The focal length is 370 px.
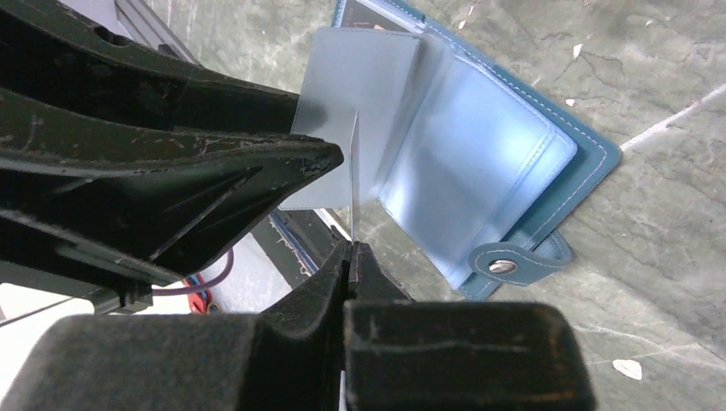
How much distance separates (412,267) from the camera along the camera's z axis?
0.228 meters

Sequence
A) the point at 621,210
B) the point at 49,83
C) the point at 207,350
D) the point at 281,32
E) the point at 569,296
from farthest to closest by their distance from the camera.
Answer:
1. the point at 281,32
2. the point at 569,296
3. the point at 621,210
4. the point at 49,83
5. the point at 207,350

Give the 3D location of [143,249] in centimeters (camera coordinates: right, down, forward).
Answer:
(-7.5, 1.5, 12.2)

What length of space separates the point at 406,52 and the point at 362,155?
5.2cm

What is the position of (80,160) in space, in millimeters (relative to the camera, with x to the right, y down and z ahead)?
(-68, -10, 87)

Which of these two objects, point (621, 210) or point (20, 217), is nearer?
point (20, 217)

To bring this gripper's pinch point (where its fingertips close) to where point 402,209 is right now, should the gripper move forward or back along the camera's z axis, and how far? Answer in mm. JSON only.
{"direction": "forward", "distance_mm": 59}

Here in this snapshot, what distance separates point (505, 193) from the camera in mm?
157

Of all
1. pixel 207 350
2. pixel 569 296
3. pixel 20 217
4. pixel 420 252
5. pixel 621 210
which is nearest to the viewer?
pixel 207 350

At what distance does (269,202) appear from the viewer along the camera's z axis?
0.148 meters

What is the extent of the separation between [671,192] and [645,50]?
0.047 metres

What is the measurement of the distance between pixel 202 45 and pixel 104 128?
31.5 cm

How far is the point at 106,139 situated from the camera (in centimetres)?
9.4

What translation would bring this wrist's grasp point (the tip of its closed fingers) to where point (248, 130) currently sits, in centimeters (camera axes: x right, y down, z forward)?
(-4.4, -4.9, 0.3)

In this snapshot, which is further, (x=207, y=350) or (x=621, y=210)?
(x=621, y=210)

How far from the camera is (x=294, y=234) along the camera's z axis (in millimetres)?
329

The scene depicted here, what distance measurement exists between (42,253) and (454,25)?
0.171m

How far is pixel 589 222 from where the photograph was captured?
0.468 feet

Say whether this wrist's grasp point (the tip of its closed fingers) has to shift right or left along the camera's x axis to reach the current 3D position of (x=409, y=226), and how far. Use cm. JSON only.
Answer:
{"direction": "right", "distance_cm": 2.8}

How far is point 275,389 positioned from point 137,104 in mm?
122

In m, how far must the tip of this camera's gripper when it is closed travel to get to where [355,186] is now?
0.056

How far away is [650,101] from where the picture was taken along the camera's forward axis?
118 mm

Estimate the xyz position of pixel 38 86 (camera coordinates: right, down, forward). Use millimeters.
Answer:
(-100, -35, 110)

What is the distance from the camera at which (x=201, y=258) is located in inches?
5.74

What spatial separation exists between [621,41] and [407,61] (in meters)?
0.077

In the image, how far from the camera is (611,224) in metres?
0.137

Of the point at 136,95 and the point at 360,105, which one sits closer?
the point at 136,95
